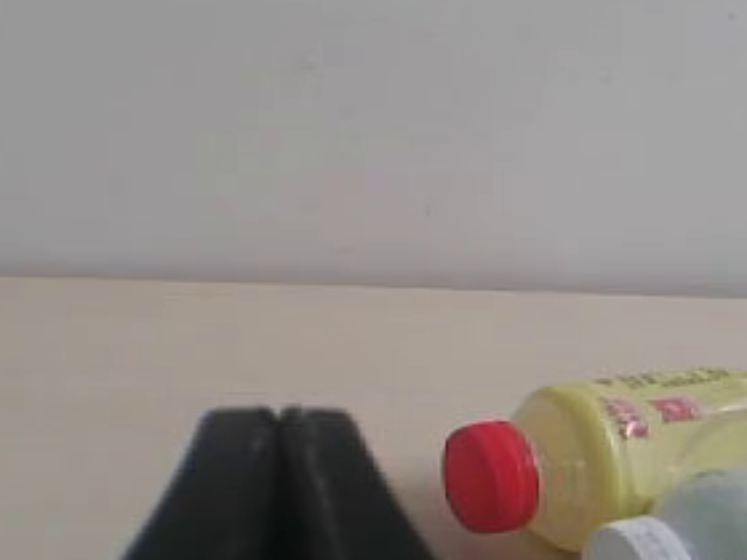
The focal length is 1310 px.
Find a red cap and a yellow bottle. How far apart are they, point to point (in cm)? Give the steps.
Red cap: at (489, 476), depth ≈ 49.1 cm
Yellow bottle: at (590, 454), depth ≈ 48.8 cm
Difference across the image ≈ 3.8 cm
Depth difference = 49.1 − 48.8 = 0.3 cm
Total distance = √(difference across the image² + depth difference²) = √(3.8² + 0.3²) = 3.8 cm
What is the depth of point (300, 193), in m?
0.722
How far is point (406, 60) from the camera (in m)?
0.703
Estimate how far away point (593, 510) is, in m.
0.488
